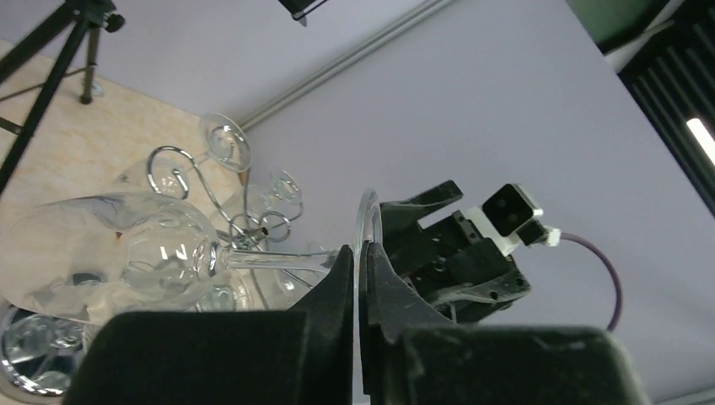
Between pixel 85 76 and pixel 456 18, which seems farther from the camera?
pixel 456 18

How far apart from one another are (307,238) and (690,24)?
257.1cm

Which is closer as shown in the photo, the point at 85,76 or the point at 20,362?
the point at 20,362

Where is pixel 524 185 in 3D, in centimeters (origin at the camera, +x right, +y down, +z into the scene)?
(36.7, -3.9, 82.5)

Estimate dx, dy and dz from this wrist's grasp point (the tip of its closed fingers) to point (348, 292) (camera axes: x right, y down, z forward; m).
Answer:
(-0.004, 0.003, -0.057)

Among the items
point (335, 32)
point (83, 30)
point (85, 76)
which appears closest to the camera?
point (83, 30)

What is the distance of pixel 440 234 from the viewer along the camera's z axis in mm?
363

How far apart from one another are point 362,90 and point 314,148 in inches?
8.00

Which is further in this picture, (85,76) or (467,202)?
(467,202)

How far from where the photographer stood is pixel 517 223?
1.143ft

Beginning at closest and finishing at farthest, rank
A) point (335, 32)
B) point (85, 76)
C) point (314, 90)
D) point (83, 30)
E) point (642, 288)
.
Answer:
point (83, 30) < point (85, 76) < point (642, 288) < point (335, 32) < point (314, 90)

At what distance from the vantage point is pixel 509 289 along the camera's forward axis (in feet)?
0.996

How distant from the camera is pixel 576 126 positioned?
794 mm

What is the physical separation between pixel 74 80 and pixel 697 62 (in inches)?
117.67

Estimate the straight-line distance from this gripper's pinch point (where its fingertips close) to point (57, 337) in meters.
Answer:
0.506

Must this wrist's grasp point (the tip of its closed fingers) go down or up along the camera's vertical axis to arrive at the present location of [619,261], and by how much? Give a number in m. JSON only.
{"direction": "down", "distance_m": 0.105}

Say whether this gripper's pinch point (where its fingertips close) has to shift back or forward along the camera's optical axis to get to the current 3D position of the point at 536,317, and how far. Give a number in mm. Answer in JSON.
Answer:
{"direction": "back", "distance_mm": 115}

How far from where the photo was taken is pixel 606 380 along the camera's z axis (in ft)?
0.099

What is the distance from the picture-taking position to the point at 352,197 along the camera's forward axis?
3.203 feet

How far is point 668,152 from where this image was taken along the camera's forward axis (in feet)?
2.406

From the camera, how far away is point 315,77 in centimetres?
101.0

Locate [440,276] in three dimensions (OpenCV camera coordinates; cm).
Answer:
(7.0, 6.7, 33.1)

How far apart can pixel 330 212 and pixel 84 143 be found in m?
0.556

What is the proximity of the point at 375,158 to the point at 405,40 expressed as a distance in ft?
1.035

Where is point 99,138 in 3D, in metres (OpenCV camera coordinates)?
(-0.481, -0.116, 0.658)

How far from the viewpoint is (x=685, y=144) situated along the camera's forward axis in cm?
252.9

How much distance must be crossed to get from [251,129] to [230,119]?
0.070 m
